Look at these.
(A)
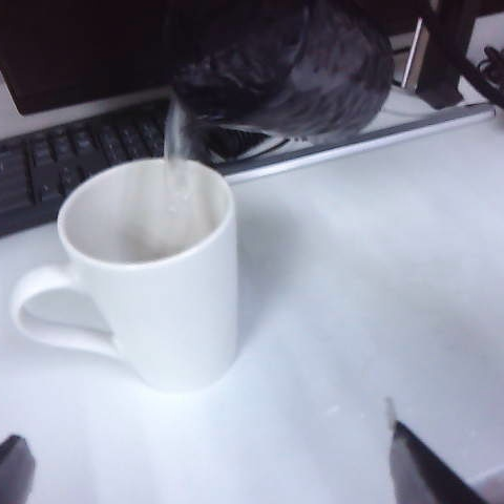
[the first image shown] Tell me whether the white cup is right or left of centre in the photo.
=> Left
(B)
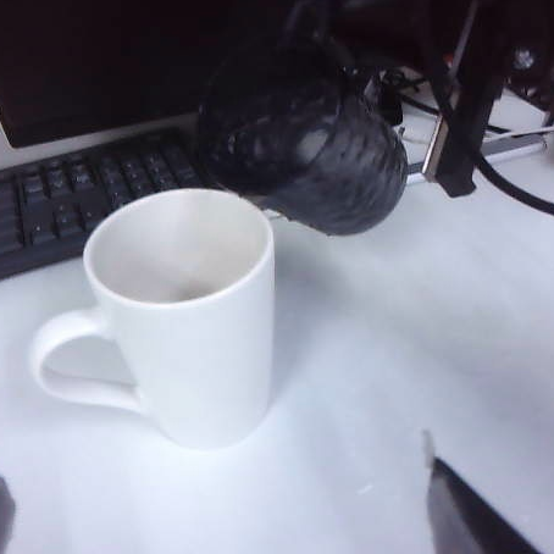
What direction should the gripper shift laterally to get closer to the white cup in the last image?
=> Left
